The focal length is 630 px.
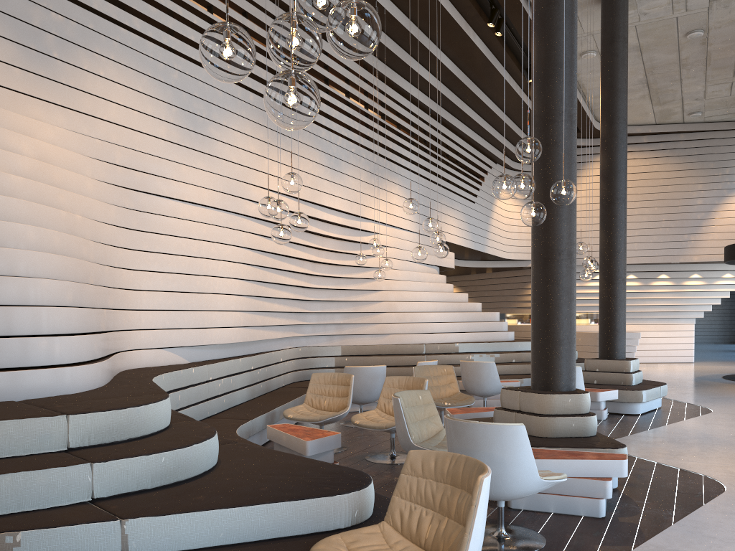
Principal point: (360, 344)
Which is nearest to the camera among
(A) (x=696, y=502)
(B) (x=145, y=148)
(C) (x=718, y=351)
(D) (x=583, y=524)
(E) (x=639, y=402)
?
(D) (x=583, y=524)

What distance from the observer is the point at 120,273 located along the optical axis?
5460 millimetres

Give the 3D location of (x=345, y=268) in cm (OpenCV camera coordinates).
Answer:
(-23, -117, 981)

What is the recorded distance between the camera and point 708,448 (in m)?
6.36

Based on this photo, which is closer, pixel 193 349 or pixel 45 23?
pixel 45 23

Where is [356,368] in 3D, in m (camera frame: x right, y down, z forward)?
(-0.05, 0.30, 7.73)

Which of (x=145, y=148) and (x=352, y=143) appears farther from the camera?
(x=352, y=143)

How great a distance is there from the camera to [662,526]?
406 centimetres

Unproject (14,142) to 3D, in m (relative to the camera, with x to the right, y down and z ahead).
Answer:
(-2.46, -1.43, 4.50)

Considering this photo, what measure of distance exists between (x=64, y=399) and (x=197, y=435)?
2.59 ft

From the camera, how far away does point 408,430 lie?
4.67 meters

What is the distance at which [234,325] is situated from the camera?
705cm

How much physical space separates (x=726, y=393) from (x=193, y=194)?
9391 mm

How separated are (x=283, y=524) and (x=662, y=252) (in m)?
16.1

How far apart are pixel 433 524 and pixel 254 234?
5.34 m

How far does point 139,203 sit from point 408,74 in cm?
645

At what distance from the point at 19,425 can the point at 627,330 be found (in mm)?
17524

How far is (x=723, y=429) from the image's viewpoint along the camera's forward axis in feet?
24.4

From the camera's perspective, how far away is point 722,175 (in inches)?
626

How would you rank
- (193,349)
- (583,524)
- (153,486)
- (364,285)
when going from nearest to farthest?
1. (153,486)
2. (583,524)
3. (193,349)
4. (364,285)

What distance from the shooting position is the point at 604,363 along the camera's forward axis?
9.20 meters

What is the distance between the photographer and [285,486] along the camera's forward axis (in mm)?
3007

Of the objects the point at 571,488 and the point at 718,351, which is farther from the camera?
the point at 718,351
